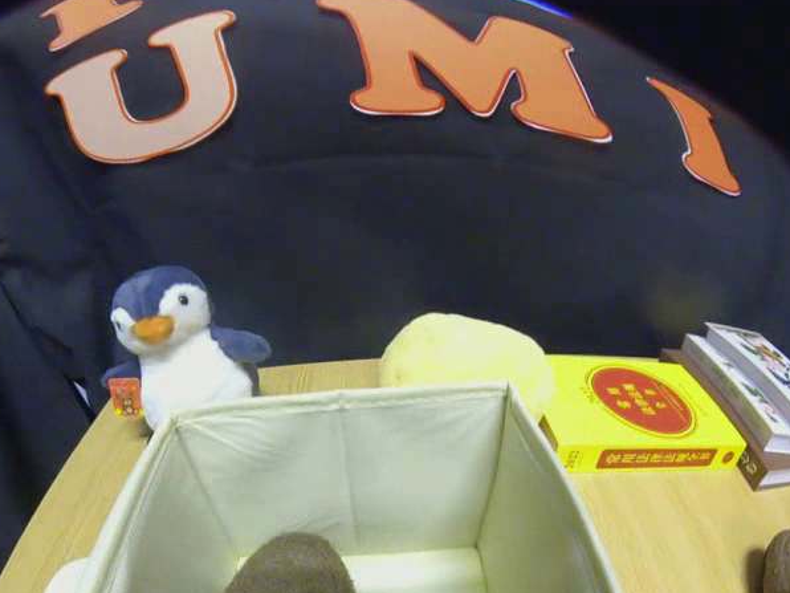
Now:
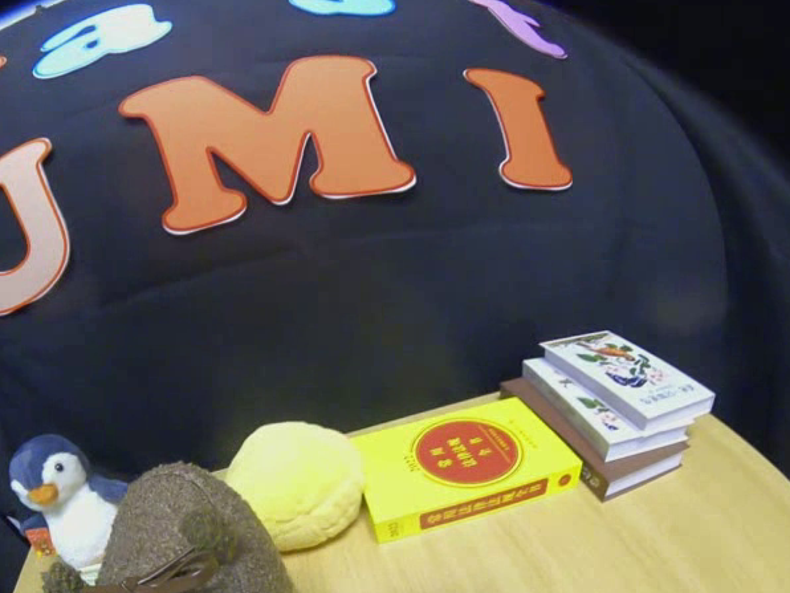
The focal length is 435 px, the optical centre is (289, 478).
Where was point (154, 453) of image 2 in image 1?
[272, 339]
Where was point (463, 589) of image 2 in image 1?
[637, 544]
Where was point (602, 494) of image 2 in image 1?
[755, 482]
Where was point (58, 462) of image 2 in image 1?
[183, 293]
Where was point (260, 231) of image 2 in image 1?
[452, 134]
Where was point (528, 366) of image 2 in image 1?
[690, 340]
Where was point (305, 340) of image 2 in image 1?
[480, 246]
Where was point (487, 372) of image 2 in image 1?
[644, 334]
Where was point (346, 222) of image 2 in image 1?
[539, 151]
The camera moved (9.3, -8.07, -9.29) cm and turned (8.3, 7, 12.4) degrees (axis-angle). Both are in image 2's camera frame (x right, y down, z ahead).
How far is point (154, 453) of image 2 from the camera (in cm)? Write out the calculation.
In image 1: (272, 339)
Lens distortion: too large to triangulate
Depth by eye: about 75.1 cm
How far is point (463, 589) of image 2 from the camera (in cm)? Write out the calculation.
In image 1: (637, 544)
Lens distortion: too large to triangulate
Depth by eye: about 38.8 cm
